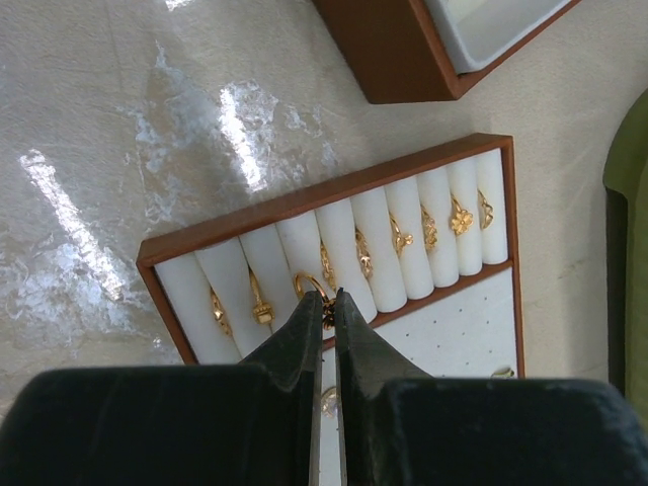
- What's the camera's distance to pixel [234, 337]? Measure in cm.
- 15.3 centimetres
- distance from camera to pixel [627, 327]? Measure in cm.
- 24.8 centimetres
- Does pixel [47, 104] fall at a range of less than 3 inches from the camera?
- no
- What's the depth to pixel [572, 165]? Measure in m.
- 0.215 metres
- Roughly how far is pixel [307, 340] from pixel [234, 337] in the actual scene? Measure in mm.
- 69 millimetres
